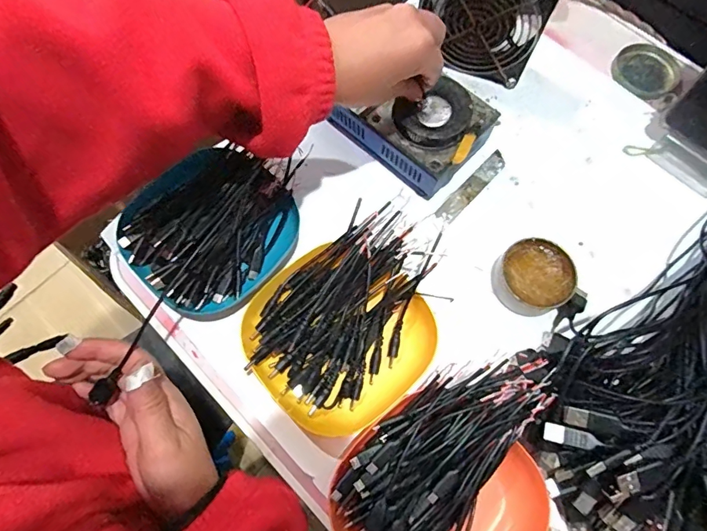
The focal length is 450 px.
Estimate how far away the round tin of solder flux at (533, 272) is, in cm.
39.8
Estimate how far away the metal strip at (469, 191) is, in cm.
44.0
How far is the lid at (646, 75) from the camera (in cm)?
49.3
